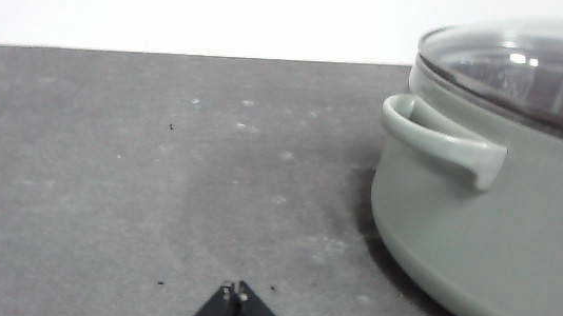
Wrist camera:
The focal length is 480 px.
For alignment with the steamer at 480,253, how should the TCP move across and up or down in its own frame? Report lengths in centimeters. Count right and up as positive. (12.9, -4.3)
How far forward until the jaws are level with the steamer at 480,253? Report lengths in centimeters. 11.2
